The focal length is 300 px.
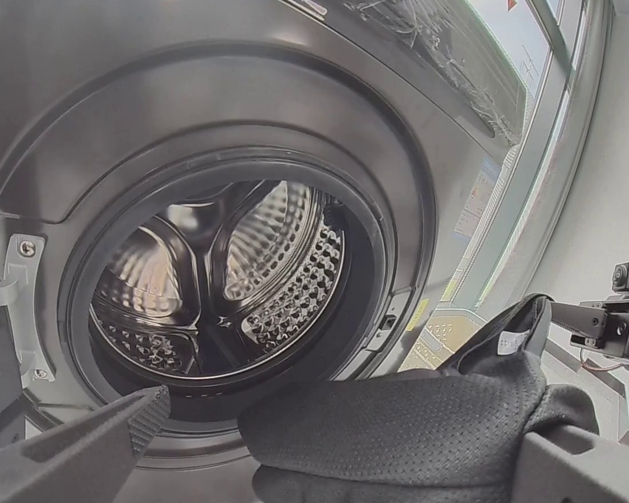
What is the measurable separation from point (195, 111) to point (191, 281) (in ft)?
1.412

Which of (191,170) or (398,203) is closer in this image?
(191,170)

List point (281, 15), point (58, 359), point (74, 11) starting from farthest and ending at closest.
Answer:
point (58, 359), point (281, 15), point (74, 11)

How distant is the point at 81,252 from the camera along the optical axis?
0.161 m

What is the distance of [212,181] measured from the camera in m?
0.188

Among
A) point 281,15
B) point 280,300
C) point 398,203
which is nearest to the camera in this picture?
point 281,15

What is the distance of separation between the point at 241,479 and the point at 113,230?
43.3cm

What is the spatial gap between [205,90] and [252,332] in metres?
0.524

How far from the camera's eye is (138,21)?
0.119 m

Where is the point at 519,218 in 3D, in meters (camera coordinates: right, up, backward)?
(1.392, 0.211, -1.771)

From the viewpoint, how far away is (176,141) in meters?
0.167

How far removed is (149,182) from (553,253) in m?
2.515

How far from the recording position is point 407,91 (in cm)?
22.7

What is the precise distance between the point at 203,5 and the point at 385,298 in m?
0.345

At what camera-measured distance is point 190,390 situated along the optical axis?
0.339m

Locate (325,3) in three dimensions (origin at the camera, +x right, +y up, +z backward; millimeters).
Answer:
(9, 165, -159)

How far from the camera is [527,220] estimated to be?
5.773ft

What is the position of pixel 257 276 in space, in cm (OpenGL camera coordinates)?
(-12.3, -5.6, -63.4)

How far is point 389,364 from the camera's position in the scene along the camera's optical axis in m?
0.440

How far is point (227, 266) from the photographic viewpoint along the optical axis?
1.854ft

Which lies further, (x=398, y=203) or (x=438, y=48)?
(x=398, y=203)

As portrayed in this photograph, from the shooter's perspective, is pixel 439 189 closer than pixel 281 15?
No

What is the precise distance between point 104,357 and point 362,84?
1.110ft
